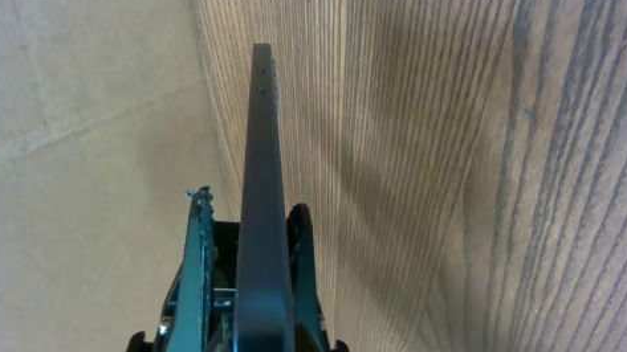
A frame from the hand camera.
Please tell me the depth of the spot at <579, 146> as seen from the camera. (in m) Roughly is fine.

0.21 m

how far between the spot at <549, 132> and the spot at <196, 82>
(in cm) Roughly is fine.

30 cm

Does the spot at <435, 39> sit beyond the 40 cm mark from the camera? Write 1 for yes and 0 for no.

0

